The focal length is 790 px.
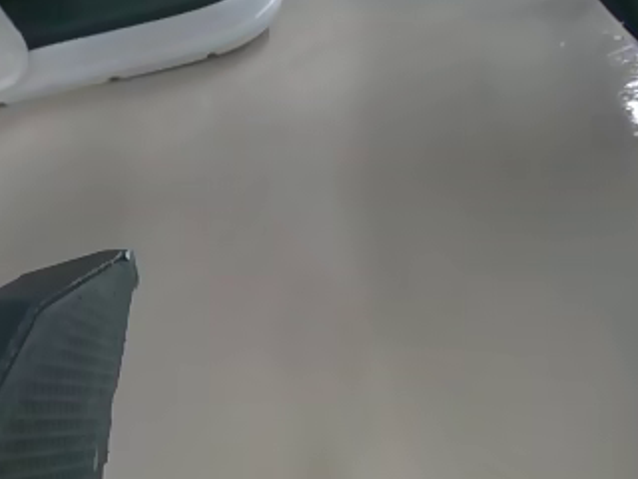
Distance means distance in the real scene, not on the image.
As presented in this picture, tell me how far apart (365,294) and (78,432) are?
13.6 cm

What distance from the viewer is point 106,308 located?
0.09m

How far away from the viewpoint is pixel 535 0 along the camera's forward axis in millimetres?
338

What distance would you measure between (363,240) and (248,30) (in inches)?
5.19

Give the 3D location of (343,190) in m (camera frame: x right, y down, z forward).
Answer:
(0.008, -0.016, 0.248)

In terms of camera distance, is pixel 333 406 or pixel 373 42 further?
pixel 373 42

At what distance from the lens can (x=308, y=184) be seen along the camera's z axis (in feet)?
0.83

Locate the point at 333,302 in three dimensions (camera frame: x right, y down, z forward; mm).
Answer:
(4, 17, 210)

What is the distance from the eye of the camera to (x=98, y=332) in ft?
0.29

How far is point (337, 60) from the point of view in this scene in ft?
1.04

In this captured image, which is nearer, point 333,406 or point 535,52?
point 333,406

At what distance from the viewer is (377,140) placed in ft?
0.88

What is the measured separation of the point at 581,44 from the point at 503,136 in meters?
0.07

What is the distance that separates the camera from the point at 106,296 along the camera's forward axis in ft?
0.31

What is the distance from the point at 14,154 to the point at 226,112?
3.07 inches

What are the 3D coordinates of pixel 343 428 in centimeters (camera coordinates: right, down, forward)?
(0.6, 4.3, 17.9)

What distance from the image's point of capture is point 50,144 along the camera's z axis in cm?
28.9

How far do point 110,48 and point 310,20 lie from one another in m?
0.09

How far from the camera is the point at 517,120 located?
10.43 inches

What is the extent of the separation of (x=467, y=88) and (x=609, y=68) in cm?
5.3
